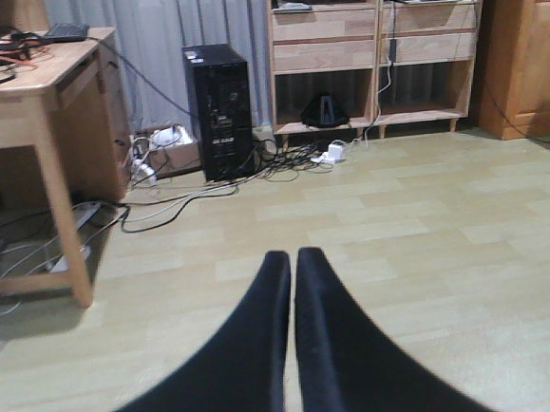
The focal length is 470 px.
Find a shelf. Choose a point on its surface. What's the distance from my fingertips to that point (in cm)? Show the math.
Where the fingertips would meet: pixel (293, 283), depth: about 12.0 cm
Shelf: pixel (370, 42), depth: about 252.3 cm
Forward = object depth - fingertip depth = 252.3 - 12.0 = 240.3 cm
Right of the fingertips: about 42.1 cm
Down from the fingertips: about -69.2 cm
Straight-line distance = sqrt(forward^2 + right^2 + down^2) = sqrt(240.3^2 + 42.1^2 + (-69.2)^2) = 253.6 cm
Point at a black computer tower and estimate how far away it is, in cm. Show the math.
Pixel: (220, 109)
Edge pixels: (196, 115), (250, 107)
Apparent span = sqrt((250 - 196)^2 + (115 - 107)^2) = 55 px
True span: about 25.1 cm
Depth = focal length * true span / apparent span = 470 * 25.1 / 55 = 214.5 cm
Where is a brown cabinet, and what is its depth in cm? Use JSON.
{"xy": [541, 42], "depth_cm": 251.6}
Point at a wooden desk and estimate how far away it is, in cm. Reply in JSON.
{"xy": [47, 81], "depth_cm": 130.7}
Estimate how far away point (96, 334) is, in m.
1.407
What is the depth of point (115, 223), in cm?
198.9
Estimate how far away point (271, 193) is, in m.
2.200
